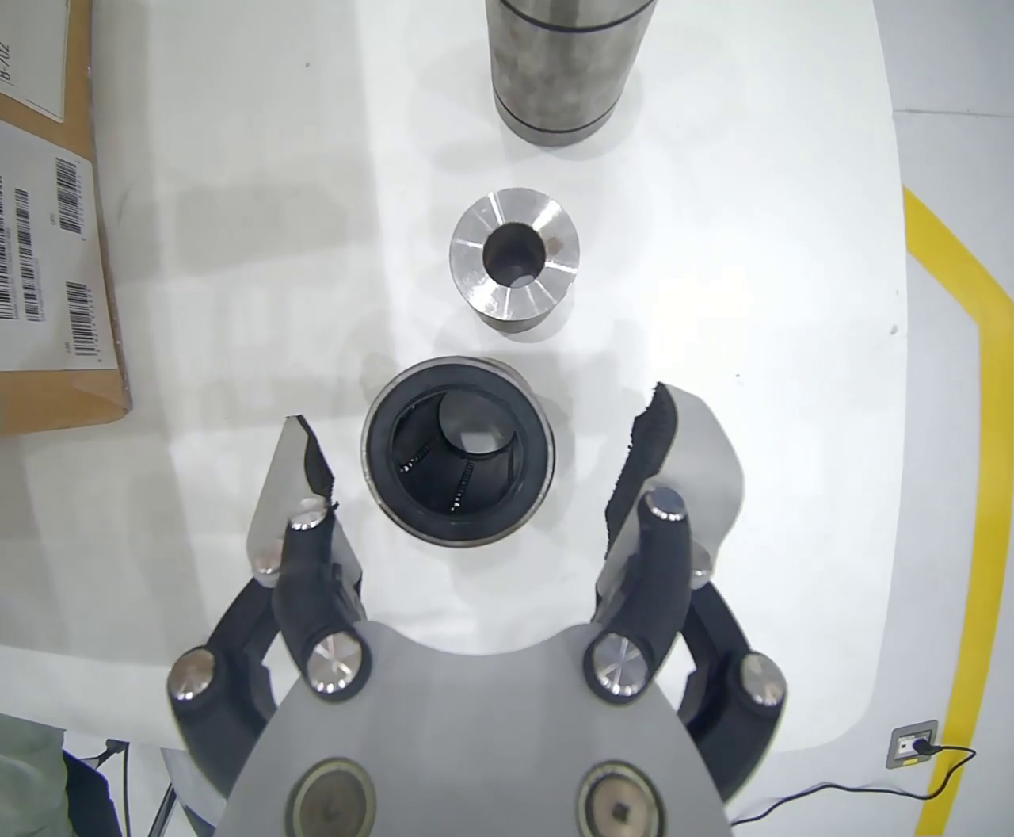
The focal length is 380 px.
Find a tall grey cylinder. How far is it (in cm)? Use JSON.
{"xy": [567, 73], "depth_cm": 10.8}
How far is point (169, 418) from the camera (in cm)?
17.8
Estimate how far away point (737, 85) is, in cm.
13.9
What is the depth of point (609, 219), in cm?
15.1
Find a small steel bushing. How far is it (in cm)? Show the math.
Location: (512, 269)
Opposite edges: (468, 301), (562, 207)
Span in pixels = √((562 − 468)² + (301 − 207)²) = 133 px
Actual span ≈ 3.8 cm
Distance from the camera = focal length × actual span ÷ span in pixels = 380 × 3.8 ÷ 133 = 10.9 cm
